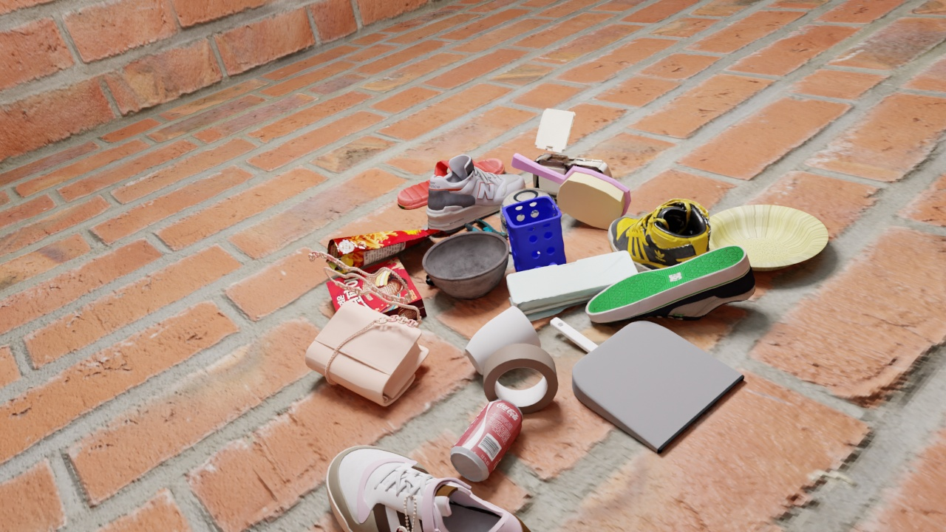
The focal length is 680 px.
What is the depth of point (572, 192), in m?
1.20
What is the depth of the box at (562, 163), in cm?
127.1
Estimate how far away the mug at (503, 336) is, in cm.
96.3
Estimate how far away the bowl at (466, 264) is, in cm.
112.5
